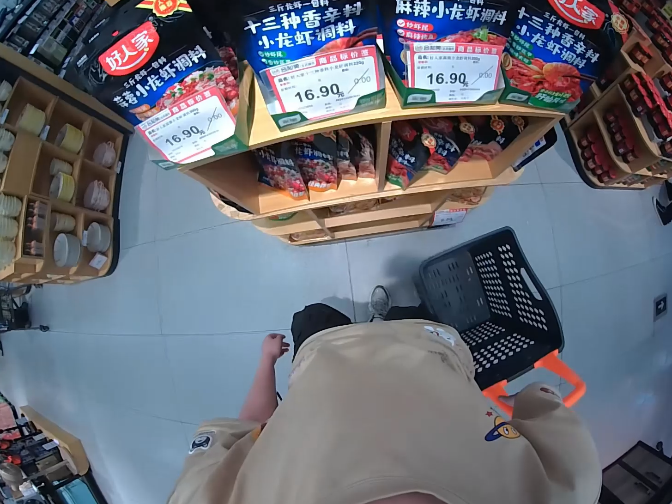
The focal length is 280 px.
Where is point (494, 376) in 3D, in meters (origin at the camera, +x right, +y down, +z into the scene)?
(0.509, 0.390, 0.737)

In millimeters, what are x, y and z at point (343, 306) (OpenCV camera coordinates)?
(40, 274, 1421)

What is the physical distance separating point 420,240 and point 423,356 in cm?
126.5

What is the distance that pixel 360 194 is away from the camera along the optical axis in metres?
0.748

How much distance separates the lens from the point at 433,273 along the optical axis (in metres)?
1.327

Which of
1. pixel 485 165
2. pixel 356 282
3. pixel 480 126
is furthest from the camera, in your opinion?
pixel 356 282

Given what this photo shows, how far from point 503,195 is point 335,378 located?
5.780 feet

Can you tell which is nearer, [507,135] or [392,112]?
[392,112]

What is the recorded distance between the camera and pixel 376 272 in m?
1.433

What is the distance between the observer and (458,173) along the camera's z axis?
727 mm

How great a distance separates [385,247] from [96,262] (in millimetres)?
2052

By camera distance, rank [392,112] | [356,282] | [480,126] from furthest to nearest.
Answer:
1. [356,282]
2. [480,126]
3. [392,112]

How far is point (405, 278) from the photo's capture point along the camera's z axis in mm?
1387

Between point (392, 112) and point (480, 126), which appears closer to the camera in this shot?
point (392, 112)

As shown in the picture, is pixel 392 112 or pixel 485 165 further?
pixel 485 165

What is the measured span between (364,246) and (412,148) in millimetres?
905

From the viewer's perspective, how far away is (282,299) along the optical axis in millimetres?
1411

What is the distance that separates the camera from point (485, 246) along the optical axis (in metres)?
1.117

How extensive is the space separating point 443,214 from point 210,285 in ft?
4.098

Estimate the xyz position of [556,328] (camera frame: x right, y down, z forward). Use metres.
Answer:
(0.745, 0.248, 0.716)

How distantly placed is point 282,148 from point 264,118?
0.191 m

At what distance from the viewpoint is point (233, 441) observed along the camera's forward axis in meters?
0.239

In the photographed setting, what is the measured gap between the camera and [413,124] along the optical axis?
499 mm
